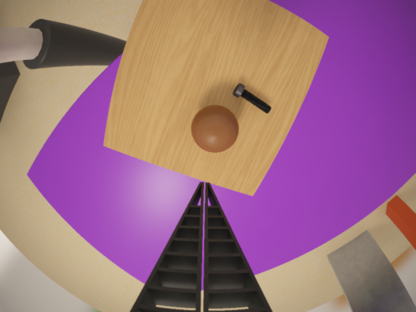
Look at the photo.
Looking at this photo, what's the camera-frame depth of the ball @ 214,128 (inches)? The ball @ 214,128 sits about 7.8in away.
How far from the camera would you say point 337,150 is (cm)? Close to 26.9cm.
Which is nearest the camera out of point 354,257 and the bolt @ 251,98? It looks like the bolt @ 251,98 is nearer.
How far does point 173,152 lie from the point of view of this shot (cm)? I'd estimate 27.3cm.
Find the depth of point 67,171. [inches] 11.4in, roughly.
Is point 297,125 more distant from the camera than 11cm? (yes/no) Yes.
